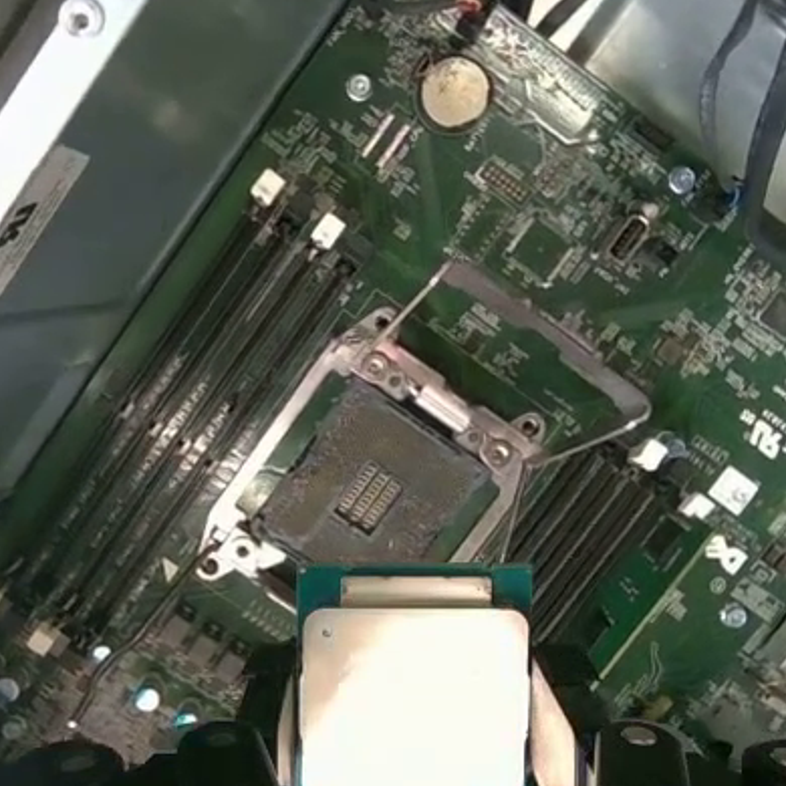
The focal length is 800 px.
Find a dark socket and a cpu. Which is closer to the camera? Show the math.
Dark socket: at (371, 470), depth ≈ 24.9 cm
Cpu: at (414, 710), depth ≈ 14.4 cm
Comparison: 14.4 < 24.9
Closer: cpu
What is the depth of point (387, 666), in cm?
14.3
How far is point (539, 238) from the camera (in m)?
0.245
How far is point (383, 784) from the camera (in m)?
0.146
